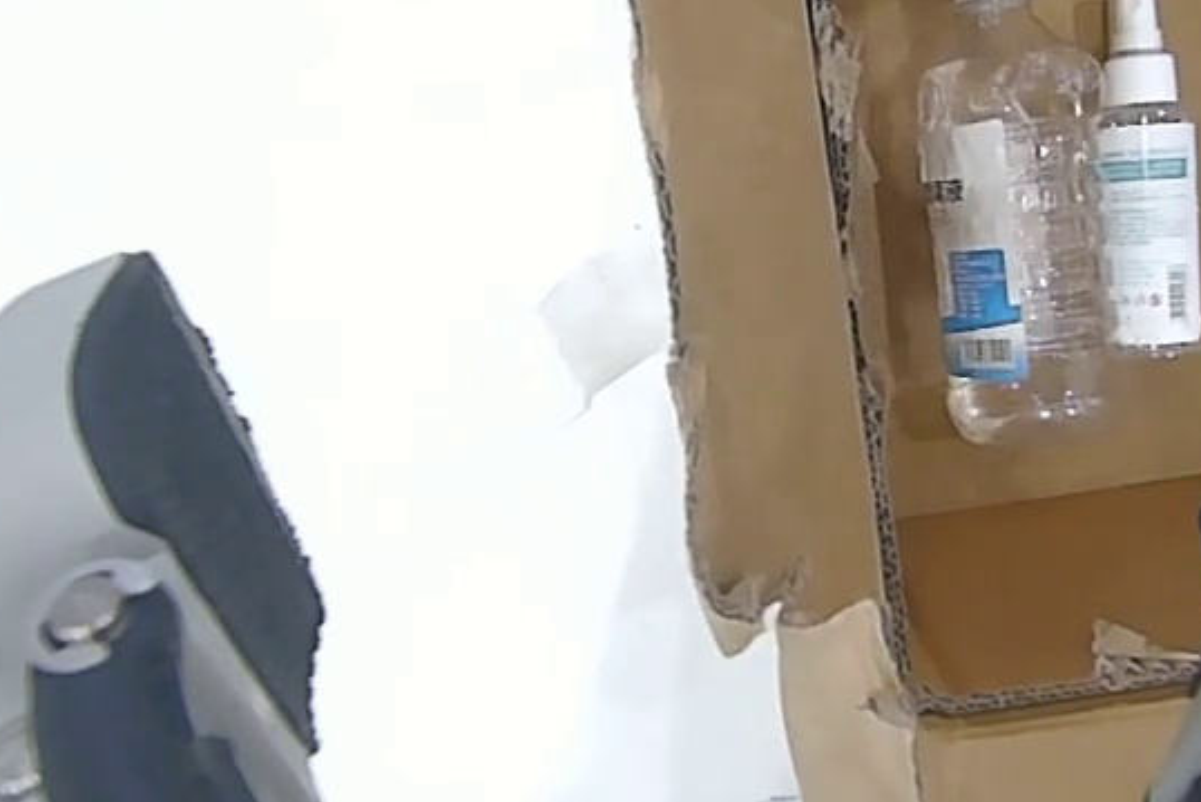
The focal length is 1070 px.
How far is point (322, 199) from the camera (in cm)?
42.6
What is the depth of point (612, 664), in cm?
44.4
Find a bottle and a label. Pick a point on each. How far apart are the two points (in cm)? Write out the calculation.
Bottle: at (1012, 108), depth ~ 38.1 cm
Label: at (1153, 157), depth ~ 37.1 cm
Gap across the image ~ 5.0 cm
Depth gap = 38.1 - 37.1 = 1.0 cm
Distance = sqrt(gap across the image**2 + depth gap**2) = sqrt(5.0**2 + 1.0**2) = 5.1 cm
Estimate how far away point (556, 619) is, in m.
0.442
